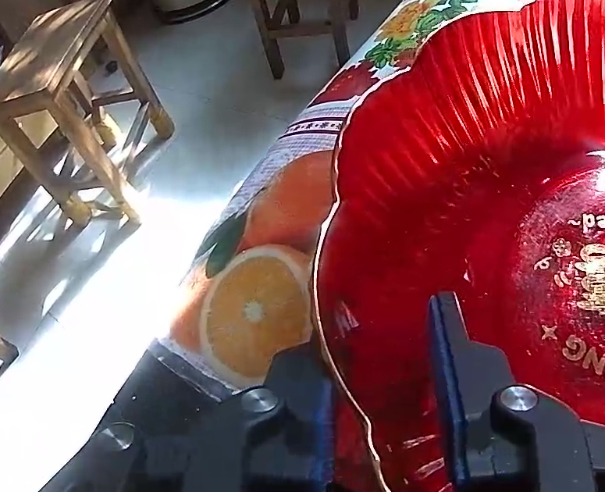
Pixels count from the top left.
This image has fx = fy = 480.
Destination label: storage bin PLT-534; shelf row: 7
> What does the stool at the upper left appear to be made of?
It appears to be made of wood.
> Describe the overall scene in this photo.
A dark gripper's jaws straddle the rim of a shiny red dish with a wavy edge, which rests on a table covered by a cloth printed with fruit and flowers. Beyond the table, stools stand on a pale floor. Bright sunlight falls across part of the floor.
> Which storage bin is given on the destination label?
The storage bin is PLT-534.
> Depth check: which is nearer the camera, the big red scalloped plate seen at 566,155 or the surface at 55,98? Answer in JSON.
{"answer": "big red scalloped plate seen at 566,155"}
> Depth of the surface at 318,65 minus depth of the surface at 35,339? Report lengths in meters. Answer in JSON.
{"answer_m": 0.256}
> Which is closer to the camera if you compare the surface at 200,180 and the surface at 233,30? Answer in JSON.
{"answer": "surface at 200,180"}
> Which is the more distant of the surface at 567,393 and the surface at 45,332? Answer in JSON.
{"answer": "surface at 45,332"}
